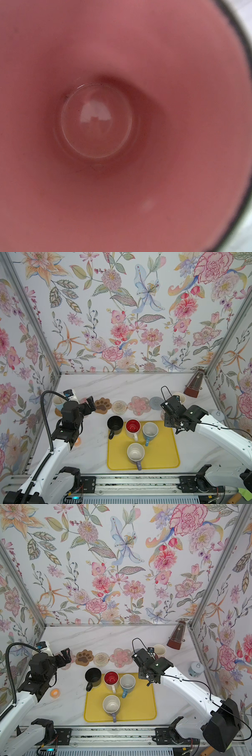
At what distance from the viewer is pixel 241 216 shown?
4.2cm

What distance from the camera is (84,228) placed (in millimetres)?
53

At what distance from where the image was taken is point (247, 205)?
0.042 metres

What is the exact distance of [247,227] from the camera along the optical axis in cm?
29.6

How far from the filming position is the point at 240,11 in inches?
11.62

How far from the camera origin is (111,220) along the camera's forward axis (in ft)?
0.191

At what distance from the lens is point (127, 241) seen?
1.96 inches

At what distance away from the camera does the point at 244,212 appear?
0.139ft
